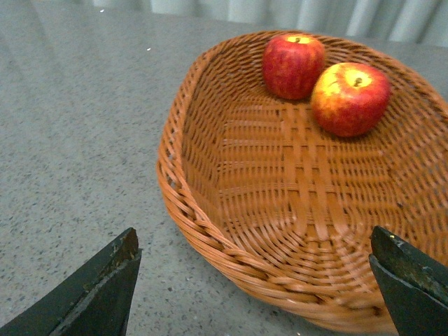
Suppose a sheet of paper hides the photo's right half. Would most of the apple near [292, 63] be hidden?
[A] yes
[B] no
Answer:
A
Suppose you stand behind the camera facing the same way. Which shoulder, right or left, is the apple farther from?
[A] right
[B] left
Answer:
B
